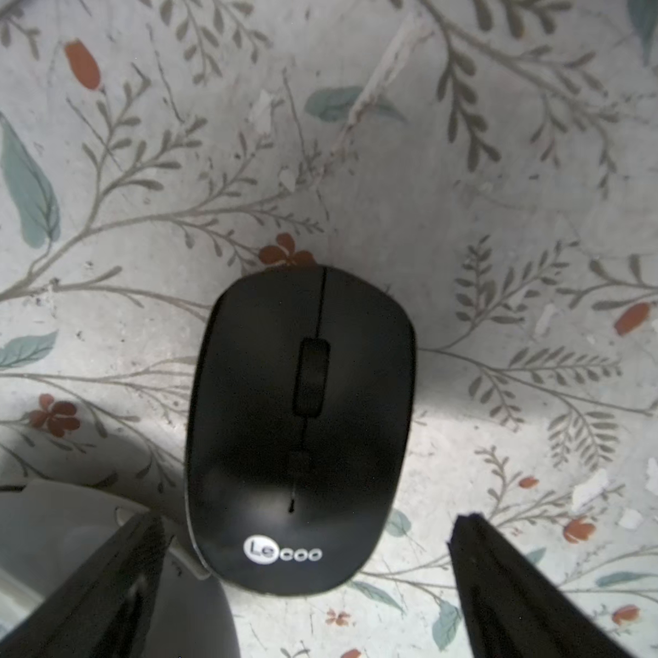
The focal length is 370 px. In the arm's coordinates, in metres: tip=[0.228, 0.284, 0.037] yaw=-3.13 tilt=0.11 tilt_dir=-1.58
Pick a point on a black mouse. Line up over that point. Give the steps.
Black mouse: pixel (300, 420)
Going straight down, the gripper lands at: (313, 532)
Error right in the image: about -0.004 m
Error up in the image: about 0.029 m
Image right, in the arm's axes = (cos(yaw), sin(yaw)) = (cos(-3.13), sin(-3.13)) = (-1.000, -0.012)
Image up, in the arm's axes = (-sin(yaw), cos(yaw)) = (0.012, -1.000)
Move = error right * image right + error up * image up = -0.004 * (-1.000, -0.012) + 0.029 * (0.012, -1.000) = (0.004, -0.029) m
Goal = tip + move = (0.228, 0.284) + (0.004, -0.029) = (0.232, 0.255) m
Distance to move = sqrt(0.004^2 + (-0.029)^2) = 0.029 m
Already lined up (within 0.02 m)? 0.029 >= 0.02, so no
